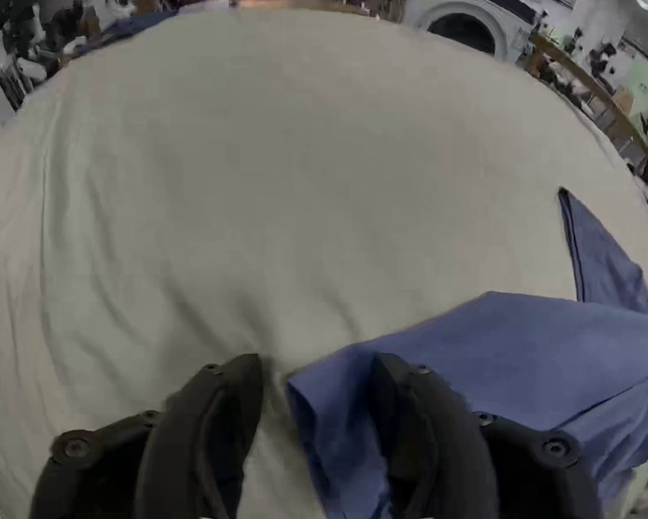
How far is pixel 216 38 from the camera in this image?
26.5 centimetres

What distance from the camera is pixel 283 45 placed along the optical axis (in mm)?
259

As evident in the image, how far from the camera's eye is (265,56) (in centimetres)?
24.4

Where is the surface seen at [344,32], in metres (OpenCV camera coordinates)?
(0.041, -0.391, 0.307)

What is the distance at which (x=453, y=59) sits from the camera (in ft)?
1.072

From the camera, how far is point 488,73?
329 millimetres

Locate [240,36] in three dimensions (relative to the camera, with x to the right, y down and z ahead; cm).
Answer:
(-12.9, -35.3, 27.1)

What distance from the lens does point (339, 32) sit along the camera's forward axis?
0.303 meters

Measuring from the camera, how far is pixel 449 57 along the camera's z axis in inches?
12.84

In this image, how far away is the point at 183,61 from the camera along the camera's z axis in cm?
23.0

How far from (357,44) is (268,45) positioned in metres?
0.139

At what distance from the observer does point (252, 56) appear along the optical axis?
0.793 ft

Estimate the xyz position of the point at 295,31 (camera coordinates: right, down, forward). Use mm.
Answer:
(-43, -373, 289)
